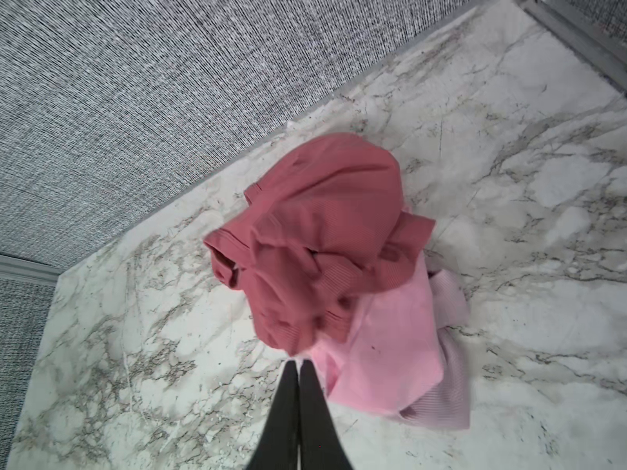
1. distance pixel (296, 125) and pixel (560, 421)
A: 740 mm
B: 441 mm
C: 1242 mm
B
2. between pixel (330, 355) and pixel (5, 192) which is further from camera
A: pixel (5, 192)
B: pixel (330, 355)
A
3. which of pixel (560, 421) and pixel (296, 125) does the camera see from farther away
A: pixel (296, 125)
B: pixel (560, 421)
A
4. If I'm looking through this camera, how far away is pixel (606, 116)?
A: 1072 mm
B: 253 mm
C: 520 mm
B
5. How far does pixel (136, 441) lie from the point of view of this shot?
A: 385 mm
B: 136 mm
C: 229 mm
A
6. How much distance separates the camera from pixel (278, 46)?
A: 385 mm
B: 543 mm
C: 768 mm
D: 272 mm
A
